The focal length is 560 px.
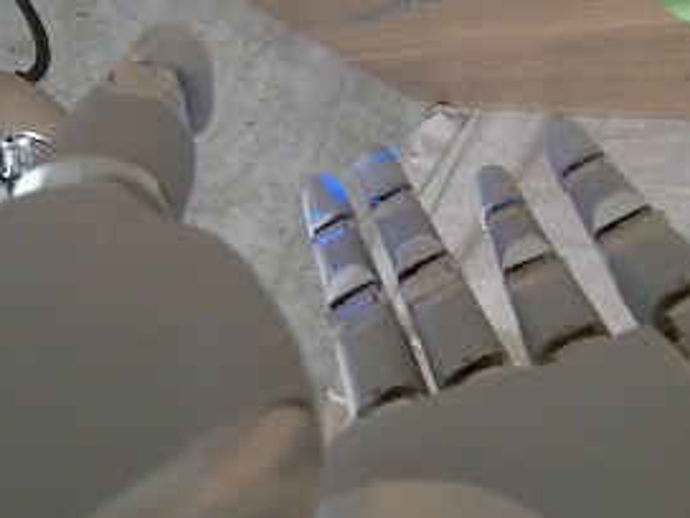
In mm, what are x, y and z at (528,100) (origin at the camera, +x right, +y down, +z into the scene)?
(237, -186, 688)

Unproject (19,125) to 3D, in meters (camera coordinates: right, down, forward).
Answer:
(-0.142, -0.055, 0.268)

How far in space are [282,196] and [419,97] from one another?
0.277 m

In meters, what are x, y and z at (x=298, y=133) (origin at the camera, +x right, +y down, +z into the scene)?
(-0.071, -0.191, 0.930)

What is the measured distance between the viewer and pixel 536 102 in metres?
0.681

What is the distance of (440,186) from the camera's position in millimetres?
881

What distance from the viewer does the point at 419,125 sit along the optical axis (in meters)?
0.988

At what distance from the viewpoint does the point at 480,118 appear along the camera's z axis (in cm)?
84.5

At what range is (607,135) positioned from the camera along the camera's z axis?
1.996 ft

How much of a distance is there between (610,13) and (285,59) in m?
0.596

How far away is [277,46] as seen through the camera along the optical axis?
0.892m

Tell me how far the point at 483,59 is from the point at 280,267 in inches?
19.17

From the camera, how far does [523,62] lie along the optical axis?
1.873 ft

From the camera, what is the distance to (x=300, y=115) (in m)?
0.925

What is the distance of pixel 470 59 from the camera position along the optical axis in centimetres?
64.0

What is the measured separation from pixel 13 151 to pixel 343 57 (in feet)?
2.324

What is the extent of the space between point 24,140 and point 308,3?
0.518 m

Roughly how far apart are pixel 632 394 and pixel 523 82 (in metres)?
0.625
